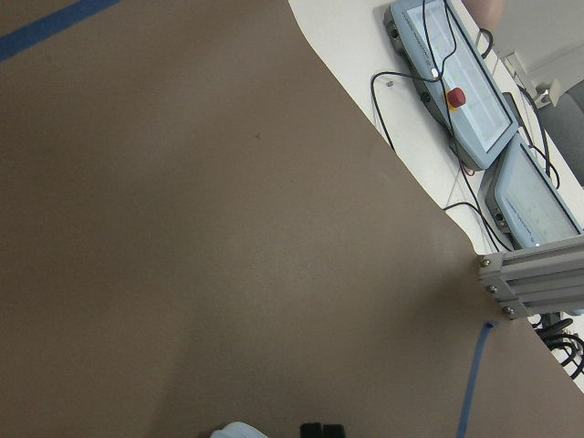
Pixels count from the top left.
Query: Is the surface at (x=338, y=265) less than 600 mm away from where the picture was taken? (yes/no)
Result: Yes.
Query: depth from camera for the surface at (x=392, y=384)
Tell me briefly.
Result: In this image, the depth of the surface at (x=392, y=384) is roughly 306 mm.
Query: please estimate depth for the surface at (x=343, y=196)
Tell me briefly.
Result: The surface at (x=343, y=196) lies at roughly 332 mm from the camera.
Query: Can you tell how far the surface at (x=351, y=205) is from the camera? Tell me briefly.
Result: The depth of the surface at (x=351, y=205) is 335 mm.
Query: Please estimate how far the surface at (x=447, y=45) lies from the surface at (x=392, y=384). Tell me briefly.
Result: The real-world distance between the surface at (x=447, y=45) and the surface at (x=392, y=384) is approximately 601 mm.
